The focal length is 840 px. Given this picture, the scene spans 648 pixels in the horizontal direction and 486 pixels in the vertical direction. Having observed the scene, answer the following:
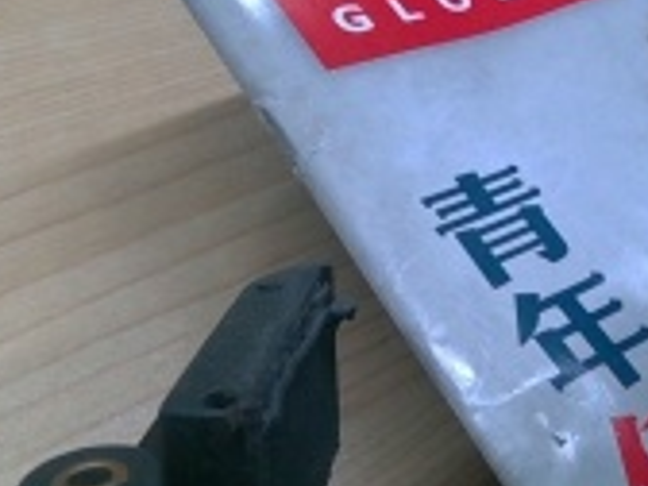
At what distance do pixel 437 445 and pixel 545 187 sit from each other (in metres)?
0.072

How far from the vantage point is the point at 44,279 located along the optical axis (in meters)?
0.173

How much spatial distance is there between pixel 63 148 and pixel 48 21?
0.127 feet

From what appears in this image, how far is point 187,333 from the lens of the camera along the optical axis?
16.8cm

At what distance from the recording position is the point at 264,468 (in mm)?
72

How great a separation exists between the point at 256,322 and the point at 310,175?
2.0 centimetres

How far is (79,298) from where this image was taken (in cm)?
17.1

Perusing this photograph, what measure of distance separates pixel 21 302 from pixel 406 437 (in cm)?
7.8

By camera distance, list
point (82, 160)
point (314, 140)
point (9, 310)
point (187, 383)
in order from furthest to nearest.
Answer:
point (82, 160), point (9, 310), point (314, 140), point (187, 383)

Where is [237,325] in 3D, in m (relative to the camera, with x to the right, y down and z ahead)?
(-0.009, 0.009, 0.088)

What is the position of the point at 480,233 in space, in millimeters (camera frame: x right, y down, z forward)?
(18, -1, 96)

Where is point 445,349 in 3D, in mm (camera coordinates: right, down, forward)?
(13, 11, 89)

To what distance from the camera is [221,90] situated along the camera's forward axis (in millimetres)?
202

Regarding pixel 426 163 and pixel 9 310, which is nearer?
pixel 426 163

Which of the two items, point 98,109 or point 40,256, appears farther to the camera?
point 98,109

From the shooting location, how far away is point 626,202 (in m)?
0.102

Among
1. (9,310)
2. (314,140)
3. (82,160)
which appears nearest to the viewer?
(314,140)

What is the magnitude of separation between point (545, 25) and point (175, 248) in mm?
89

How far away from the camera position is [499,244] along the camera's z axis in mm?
95

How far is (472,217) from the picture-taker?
97 mm

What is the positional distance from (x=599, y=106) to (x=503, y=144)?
2.0cm

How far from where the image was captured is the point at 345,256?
0.588 ft
